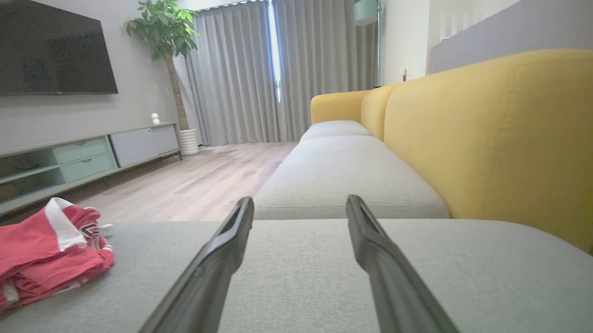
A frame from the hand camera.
sensor-to-surface at (272, 150) distance: 3.1m
farthest of the surface at (459, 100) and the surface at (276, 106): the surface at (276, 106)
the surface at (113, 77) observed depth: 2.3m
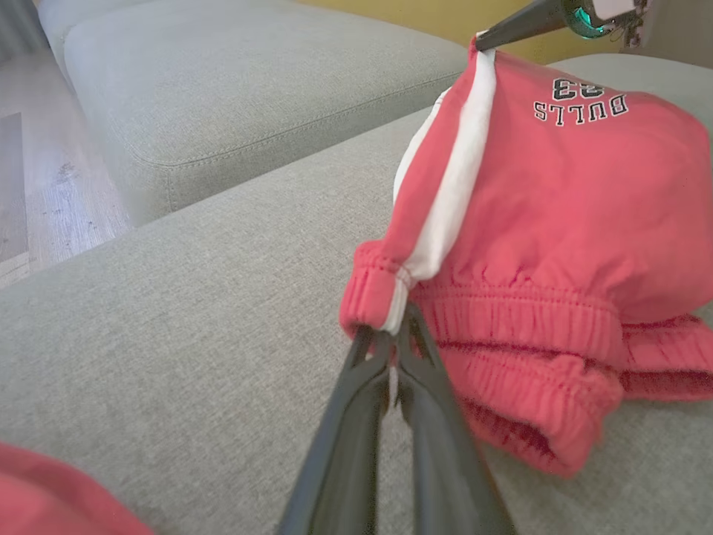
sensor-to-surface at (258, 484) distance: 0.1m
farthest of the surface at (11, 20) and the surface at (93, 366): the surface at (11, 20)
the surface at (174, 265) observed depth: 0.2m
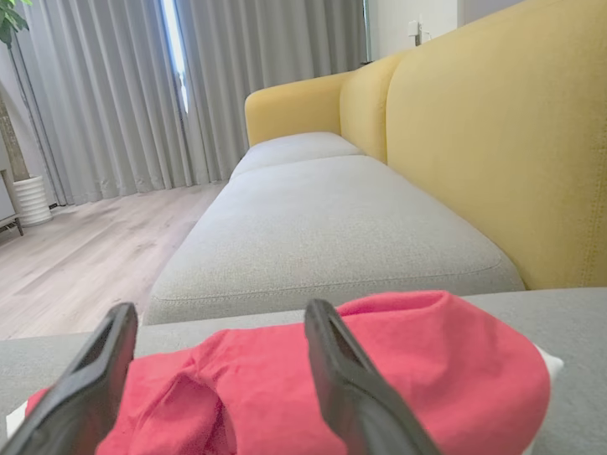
sensor-to-surface at (54, 105) distance: 3.4m
farthest of the surface at (352, 115) and the surface at (598, 390): the surface at (352, 115)
the surface at (446, 110) observed depth: 1.0m
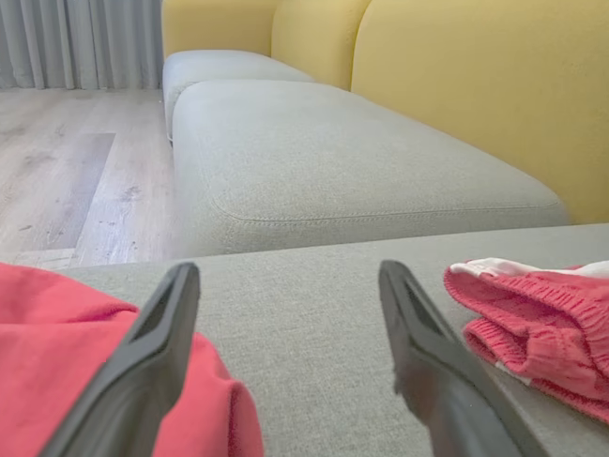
sensor-to-surface at (115, 106) distance: 2.7m
farthest of the surface at (87, 257) and the surface at (394, 108): the surface at (394, 108)
the surface at (370, 316) observed depth: 0.3m
